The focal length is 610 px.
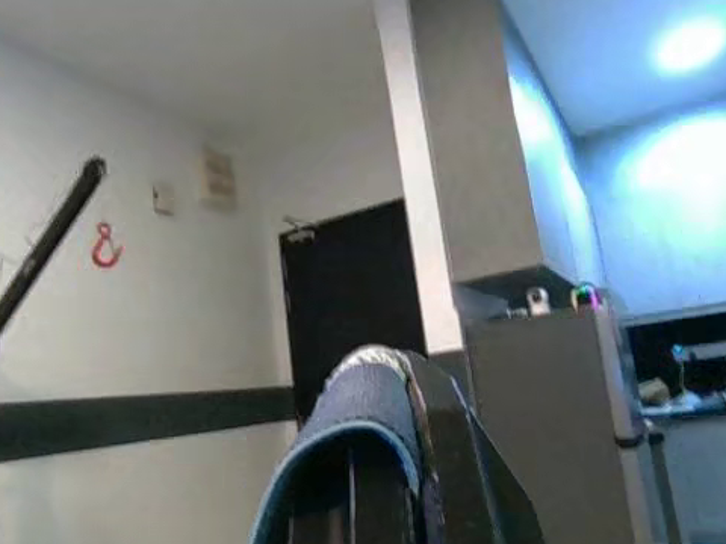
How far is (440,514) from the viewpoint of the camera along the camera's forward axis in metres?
0.068

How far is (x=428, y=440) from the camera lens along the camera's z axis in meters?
0.077

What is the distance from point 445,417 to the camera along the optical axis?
0.082 meters

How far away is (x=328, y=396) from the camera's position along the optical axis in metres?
0.083
